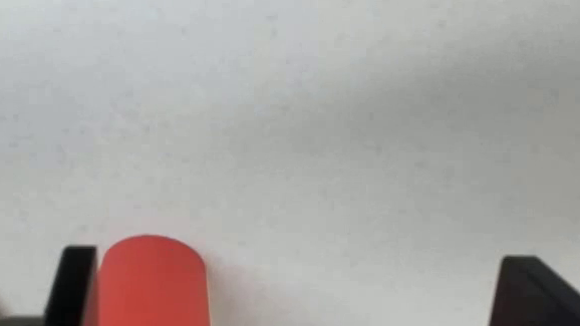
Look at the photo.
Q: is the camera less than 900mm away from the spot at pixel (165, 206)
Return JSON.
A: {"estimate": true}
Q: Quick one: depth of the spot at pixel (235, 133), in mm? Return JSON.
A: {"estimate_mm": 347}
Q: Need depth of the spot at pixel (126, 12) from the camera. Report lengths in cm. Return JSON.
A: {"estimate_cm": 30.1}
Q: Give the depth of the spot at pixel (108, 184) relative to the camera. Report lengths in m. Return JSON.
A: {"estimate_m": 0.362}
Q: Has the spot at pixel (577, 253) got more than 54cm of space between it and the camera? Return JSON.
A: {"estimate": false}
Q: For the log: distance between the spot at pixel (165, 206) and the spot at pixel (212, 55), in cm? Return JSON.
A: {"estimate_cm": 9.4}
